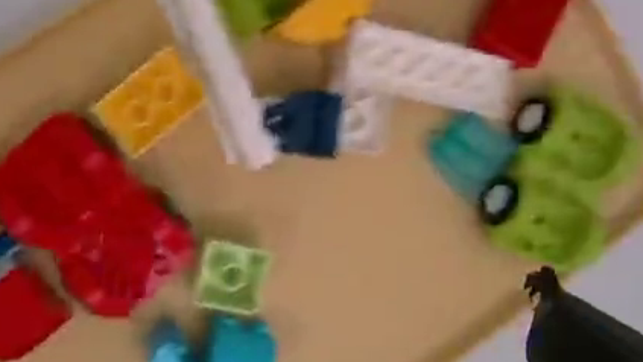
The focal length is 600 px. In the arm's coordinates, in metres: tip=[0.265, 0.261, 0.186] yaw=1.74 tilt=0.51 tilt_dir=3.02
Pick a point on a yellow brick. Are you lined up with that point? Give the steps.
Yellow brick: pixel (149, 102)
Going straight down, the gripper lands at: (175, 189)
Gap right in the image ≈ -0.014 m
Gap up in the image ≈ 0.045 m
Image right, in the arm's axes = (cos(yaw), sin(yaw)) = (cos(1.74), sin(1.74)) = (-0.168, 0.986)
Image up, in the arm's axes = (-sin(yaw), cos(yaw)) = (-0.986, -0.168)
Move = gap right * image right + gap up * image up = -0.014 * (-0.168, 0.986) + 0.045 * (-0.986, -0.168) = (-0.042, -0.021) m
Target = tip + move = (0.265, 0.261) + (-0.042, -0.021) = (0.223, 0.240) m
Length of the move = sqrt((-0.042)^2 + (-0.021)^2) = 0.047 m
Lined up (within 0.02 m)? 0.047 >= 0.02, so no
